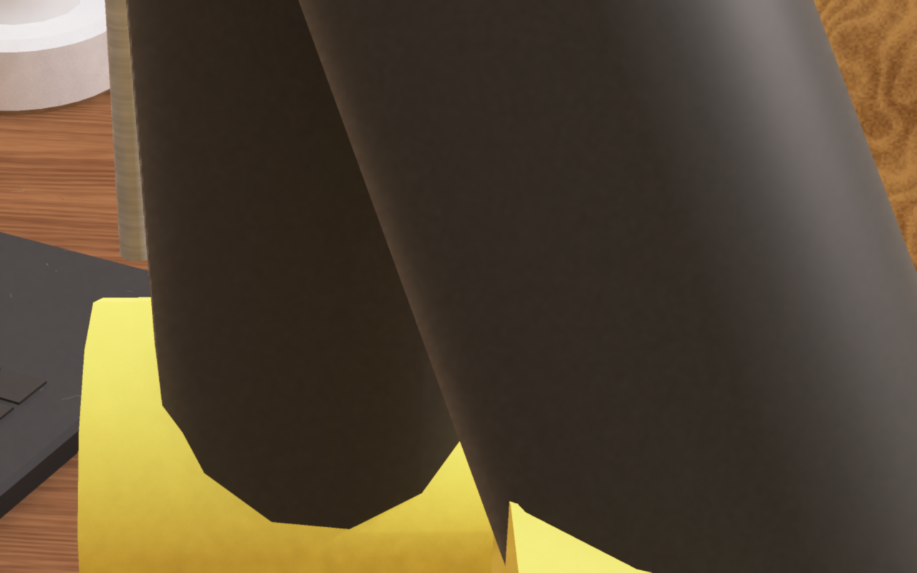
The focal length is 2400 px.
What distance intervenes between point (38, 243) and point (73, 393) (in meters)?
0.111

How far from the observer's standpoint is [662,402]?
345 millimetres

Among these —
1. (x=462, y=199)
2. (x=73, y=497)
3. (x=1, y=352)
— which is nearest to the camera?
(x=462, y=199)

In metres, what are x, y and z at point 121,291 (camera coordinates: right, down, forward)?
(-0.122, 0.002, 0.870)

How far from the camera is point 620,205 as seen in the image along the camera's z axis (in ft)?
1.132

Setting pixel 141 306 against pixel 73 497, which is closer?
pixel 141 306

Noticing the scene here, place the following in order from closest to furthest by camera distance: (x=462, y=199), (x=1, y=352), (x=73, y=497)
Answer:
(x=462, y=199)
(x=73, y=497)
(x=1, y=352)

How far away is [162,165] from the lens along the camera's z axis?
48.1 centimetres

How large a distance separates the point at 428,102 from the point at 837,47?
24.4cm

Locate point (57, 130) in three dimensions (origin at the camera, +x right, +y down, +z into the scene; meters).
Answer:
(-0.170, -0.066, 1.017)

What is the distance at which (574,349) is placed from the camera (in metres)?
0.348

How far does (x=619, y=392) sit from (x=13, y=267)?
0.570m

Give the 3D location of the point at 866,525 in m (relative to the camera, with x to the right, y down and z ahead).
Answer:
(0.059, 0.034, 0.344)

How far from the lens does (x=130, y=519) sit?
52.9cm

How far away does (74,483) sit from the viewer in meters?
0.781

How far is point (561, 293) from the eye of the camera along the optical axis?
1.144ft

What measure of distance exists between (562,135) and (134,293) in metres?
0.539

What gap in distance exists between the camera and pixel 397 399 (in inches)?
20.05

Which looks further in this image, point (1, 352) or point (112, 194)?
point (112, 194)

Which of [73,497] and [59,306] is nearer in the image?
[73,497]

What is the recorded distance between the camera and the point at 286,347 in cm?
49.4

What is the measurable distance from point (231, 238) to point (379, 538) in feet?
0.290

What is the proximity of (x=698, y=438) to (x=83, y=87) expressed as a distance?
725 mm
